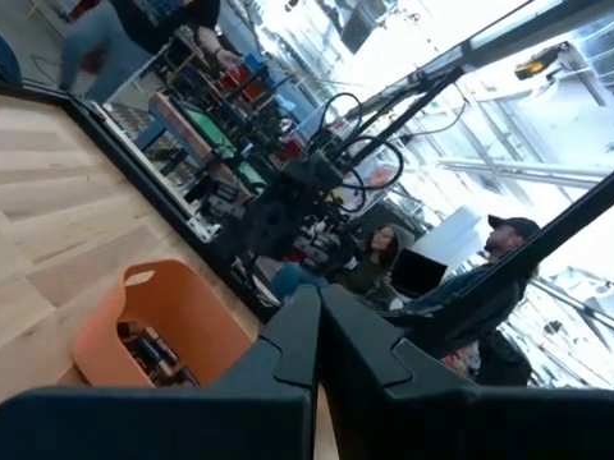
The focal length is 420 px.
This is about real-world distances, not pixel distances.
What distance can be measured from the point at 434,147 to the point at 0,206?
451.7 centimetres

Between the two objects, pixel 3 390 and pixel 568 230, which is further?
pixel 568 230

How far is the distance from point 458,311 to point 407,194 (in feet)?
12.872

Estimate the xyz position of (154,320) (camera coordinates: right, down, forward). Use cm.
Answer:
(-16.4, 9.7, 43.3)

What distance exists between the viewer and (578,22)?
192.2 centimetres

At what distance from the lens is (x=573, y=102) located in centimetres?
294.6

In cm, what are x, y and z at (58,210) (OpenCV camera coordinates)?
(-27.9, -2.2, 44.8)

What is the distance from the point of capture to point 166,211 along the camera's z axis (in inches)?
27.79

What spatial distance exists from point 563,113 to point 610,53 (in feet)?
3.184

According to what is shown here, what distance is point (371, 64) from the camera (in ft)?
14.126

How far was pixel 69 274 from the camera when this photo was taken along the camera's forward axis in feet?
1.269

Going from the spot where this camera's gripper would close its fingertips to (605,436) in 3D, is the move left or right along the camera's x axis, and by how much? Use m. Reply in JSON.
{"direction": "right", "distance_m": 0.022}

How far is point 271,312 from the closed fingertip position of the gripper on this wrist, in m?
0.659

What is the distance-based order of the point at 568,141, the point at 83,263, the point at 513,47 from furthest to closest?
the point at 568,141
the point at 513,47
the point at 83,263

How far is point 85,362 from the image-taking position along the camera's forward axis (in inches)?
12.12

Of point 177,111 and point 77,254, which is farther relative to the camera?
point 177,111

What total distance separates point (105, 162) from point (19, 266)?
0.358m

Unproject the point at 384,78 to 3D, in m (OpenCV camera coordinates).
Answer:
(0.786, -1.551, 4.293)

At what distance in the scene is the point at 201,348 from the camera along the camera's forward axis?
444mm

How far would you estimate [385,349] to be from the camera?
0.070m

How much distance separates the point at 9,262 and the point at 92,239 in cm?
13.6

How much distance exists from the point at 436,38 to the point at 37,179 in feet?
12.176

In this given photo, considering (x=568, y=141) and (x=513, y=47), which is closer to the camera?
(x=513, y=47)

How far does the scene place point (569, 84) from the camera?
288.0cm

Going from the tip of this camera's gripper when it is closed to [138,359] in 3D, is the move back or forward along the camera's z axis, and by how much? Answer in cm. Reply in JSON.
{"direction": "forward", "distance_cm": 26.7}

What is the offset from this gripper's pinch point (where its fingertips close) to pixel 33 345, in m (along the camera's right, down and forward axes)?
(-0.208, 0.066, 0.185)

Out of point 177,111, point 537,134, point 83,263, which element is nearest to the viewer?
point 83,263
